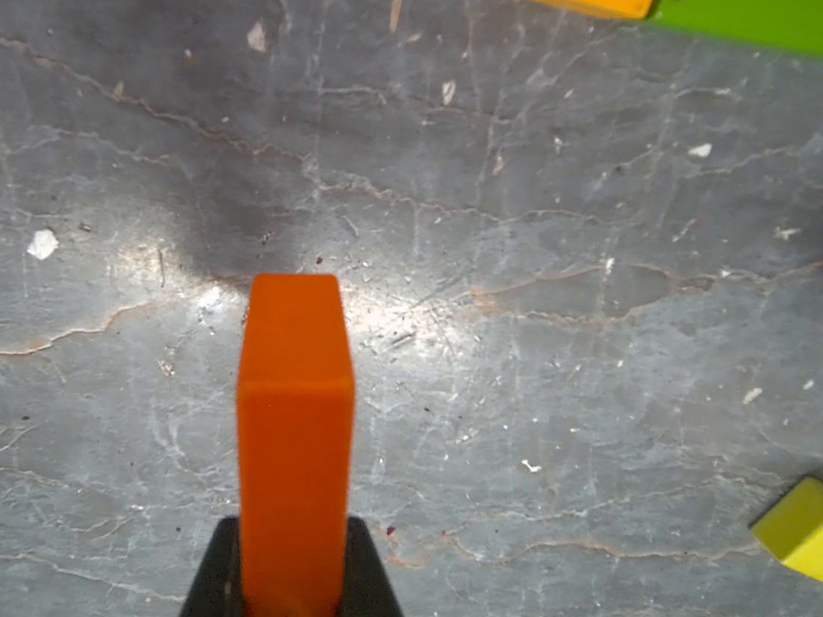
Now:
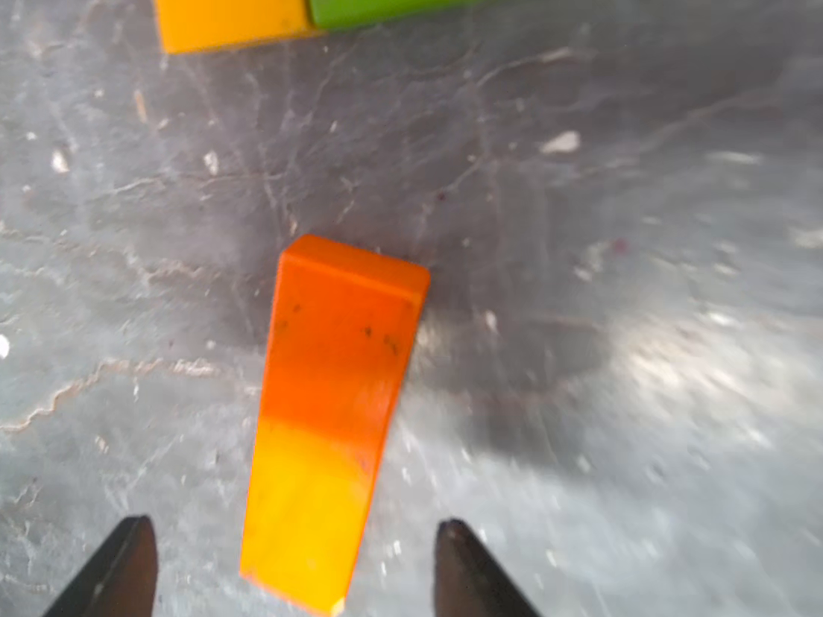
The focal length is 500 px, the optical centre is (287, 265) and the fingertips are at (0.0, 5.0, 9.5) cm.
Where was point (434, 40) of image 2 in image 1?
[664, 54]
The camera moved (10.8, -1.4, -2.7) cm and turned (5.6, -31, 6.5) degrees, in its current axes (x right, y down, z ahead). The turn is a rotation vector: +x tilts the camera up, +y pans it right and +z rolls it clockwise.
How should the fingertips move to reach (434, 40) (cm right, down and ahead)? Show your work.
Match in image 1: (664, 54)
Lens distortion: small
Corrected for the turn = (664, 54) rotated by (-5.6, 31, -6.5) degrees = (1366, -171)
Disparity in x = 1366 - 434 = 932 px
Pixels from centre = 1366 - 287 = 1079 px
Depth = (focal length * move right - pixels from centre * move ahead) / disparity = (500 * 10.8 - 1079 * (-2.7)) / 932 = (5400 - (-2913.3)) / 932 = 8313.3 / 932 = 8.9 cm
Right of the camera ≈ 2.6 cm
Down from the camera ≈ -3.7 cm
From the fingertips = (right, down, depth) - fingertips = (2.6, -3.7, 8.9) - (0.0, 5.0, 9.5) = (2.6, -8.7, -0.6) cm
Is that point where the fingertips would close? no
